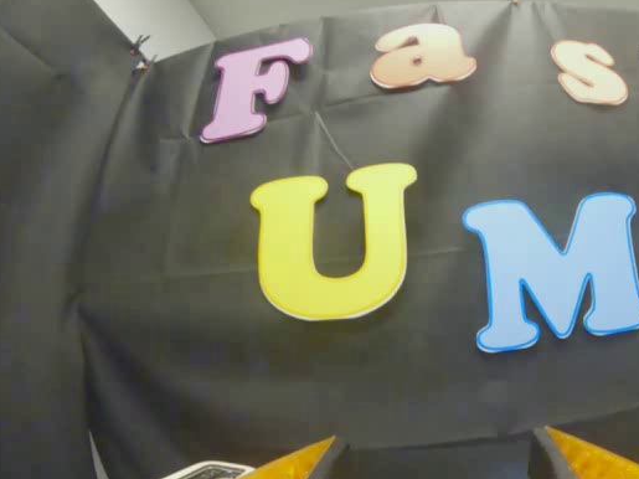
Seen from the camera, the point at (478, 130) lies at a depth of 79.7 cm.
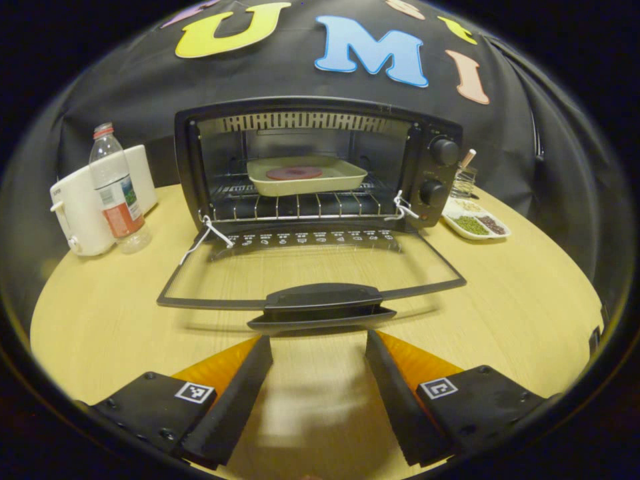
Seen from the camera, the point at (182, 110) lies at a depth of 15.1 cm.
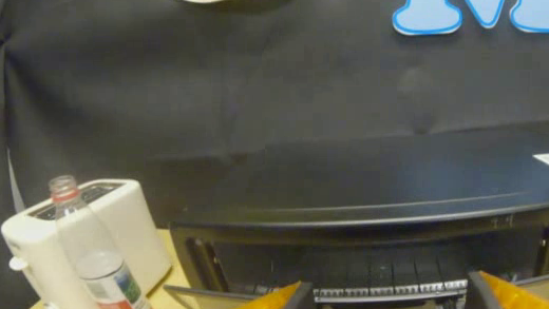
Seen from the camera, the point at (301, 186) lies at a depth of 27.4 cm.
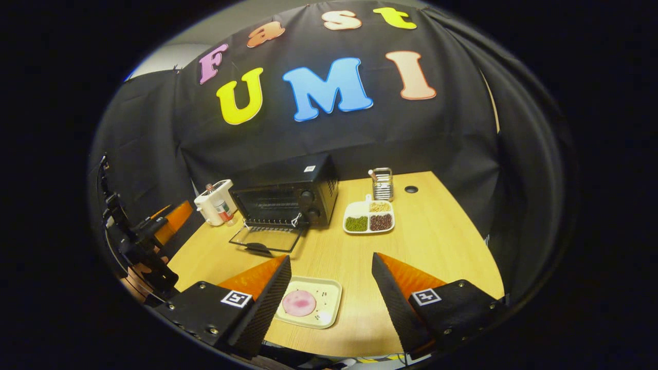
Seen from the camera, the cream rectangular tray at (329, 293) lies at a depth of 30.3 cm.
